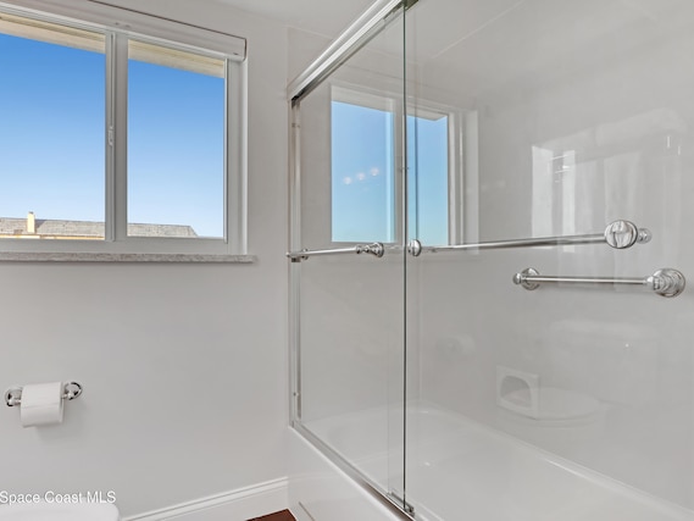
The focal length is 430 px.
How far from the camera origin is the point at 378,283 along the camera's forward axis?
5.46ft

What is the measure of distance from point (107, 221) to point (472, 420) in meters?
1.70

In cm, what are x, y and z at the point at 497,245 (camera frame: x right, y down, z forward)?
(55, -5, 156)

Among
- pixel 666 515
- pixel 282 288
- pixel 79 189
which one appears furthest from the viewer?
pixel 282 288

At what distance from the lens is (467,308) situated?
5.86ft

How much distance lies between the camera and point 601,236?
4.29 ft

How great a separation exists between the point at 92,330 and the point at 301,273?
2.80 ft

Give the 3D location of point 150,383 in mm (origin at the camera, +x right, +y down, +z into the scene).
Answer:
(-790, 495, 1702)

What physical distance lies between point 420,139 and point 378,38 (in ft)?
1.27

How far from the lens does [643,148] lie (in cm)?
125

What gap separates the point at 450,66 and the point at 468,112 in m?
0.20

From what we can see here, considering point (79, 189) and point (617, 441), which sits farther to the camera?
point (79, 189)

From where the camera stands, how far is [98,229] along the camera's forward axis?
169 cm

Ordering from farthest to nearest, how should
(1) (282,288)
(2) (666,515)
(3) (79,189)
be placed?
(1) (282,288)
(3) (79,189)
(2) (666,515)

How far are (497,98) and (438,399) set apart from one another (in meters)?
1.26

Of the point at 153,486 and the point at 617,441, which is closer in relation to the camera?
the point at 617,441

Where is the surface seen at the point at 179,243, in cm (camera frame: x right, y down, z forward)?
(-72, -7, 183)

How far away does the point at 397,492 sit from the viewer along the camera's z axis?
4.56 feet

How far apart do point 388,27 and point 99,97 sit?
1.16 m

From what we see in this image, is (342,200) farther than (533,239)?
Yes

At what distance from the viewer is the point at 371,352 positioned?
5.72 ft

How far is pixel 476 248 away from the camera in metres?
1.69

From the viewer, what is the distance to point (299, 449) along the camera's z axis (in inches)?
73.0
